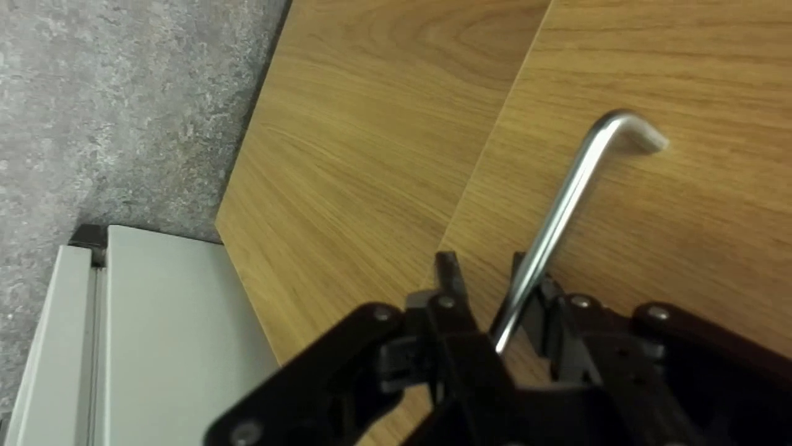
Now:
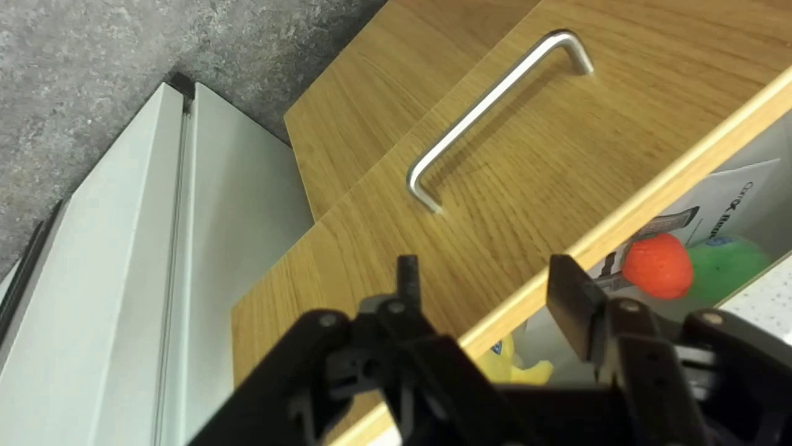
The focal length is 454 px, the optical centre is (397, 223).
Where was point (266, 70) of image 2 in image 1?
[181, 182]
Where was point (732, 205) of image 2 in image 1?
out of view
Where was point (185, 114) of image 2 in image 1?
[97, 268]
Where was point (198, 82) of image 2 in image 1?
[111, 224]
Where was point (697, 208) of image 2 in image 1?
hidden
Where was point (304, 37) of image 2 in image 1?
[206, 130]
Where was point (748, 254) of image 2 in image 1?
out of view
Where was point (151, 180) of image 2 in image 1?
[40, 389]
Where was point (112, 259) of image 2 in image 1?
out of view
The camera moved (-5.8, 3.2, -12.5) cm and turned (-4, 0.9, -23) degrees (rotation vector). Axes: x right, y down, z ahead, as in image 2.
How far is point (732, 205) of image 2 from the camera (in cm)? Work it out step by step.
In image 1: out of view, so can't triangulate
Depth ≈ 40.4 cm
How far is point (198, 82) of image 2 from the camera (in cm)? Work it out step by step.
In image 1: (111, 224)
Lens distortion: small
Corrected for the turn = (111, 224) rotated by (4, -0.9, 23) degrees = (127, 77)
Disparity in x = 127 − 198 = -71 px
Pixels from centre = 127 − 397 = -270 px
Depth = (focal length × move right − pixels from centre × move ahead) / disparity = (454 × (-5.8) − (-270) × (-12.5)) / (-71) = (-2633.2 − 3375) / (-71) = -6008.2 / (-71) = 84.6 cm
